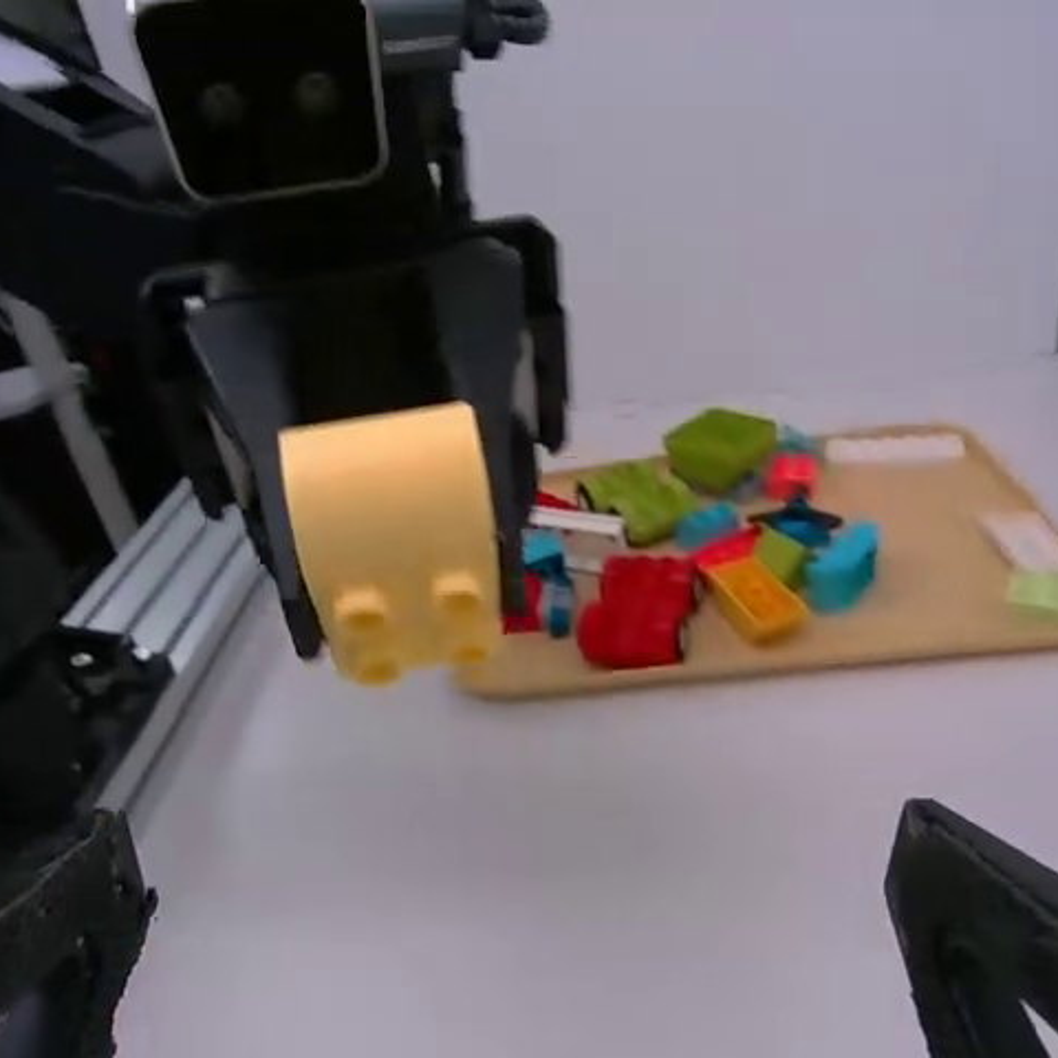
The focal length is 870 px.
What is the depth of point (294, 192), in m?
0.175
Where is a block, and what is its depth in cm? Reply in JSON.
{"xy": [389, 525], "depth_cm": 13.4}
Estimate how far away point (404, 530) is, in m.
0.134
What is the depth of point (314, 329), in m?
0.188
